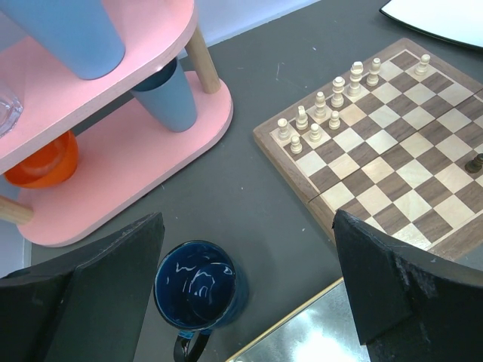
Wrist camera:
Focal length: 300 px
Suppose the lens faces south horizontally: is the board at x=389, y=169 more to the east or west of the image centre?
west
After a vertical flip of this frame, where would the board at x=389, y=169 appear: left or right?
right
